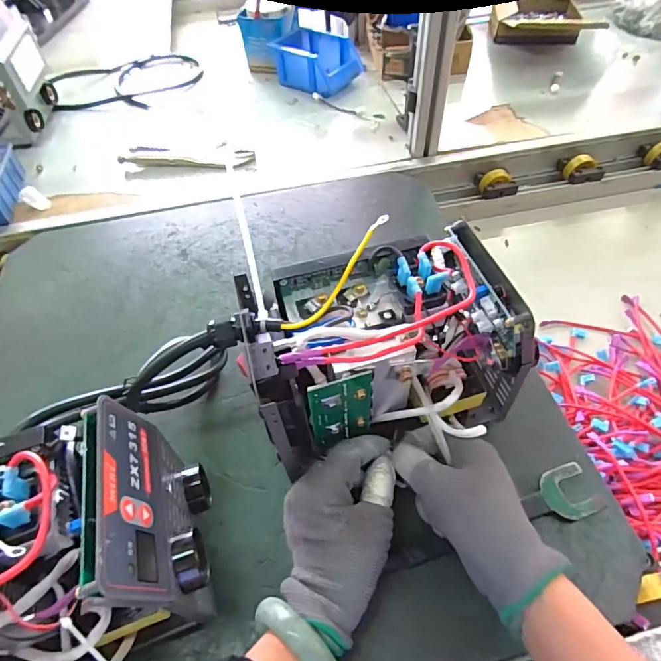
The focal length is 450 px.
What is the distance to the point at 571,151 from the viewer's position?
74.3 centimetres

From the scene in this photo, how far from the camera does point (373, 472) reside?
352 mm

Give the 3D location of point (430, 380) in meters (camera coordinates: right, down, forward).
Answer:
(0.084, 0.042, 0.376)

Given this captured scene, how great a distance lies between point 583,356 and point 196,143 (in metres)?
0.67

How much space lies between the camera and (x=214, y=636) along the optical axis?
33.4 centimetres

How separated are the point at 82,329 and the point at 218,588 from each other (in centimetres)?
32.6

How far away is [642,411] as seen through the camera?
1.613 feet

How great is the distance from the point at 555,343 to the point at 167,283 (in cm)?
50.5

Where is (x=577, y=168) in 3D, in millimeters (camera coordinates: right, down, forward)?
(396, -259, 716)

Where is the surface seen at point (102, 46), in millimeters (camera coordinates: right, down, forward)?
(-547, -681, 1072)

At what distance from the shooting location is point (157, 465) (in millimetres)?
299

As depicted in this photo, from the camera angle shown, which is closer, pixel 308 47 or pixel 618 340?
pixel 618 340

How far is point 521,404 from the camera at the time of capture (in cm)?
43.6

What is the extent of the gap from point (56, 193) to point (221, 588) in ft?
2.07

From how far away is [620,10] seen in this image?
0.99m

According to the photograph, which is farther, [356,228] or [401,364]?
[356,228]

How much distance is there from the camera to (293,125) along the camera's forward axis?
0.79 metres

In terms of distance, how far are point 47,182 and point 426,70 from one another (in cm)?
59.6

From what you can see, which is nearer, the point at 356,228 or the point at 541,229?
the point at 356,228

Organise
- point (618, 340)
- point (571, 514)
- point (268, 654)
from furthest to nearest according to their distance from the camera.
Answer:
1. point (618, 340)
2. point (571, 514)
3. point (268, 654)

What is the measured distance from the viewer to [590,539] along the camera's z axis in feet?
1.18

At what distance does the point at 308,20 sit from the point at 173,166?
0.47 m

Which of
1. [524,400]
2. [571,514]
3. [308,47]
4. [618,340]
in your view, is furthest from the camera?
[308,47]
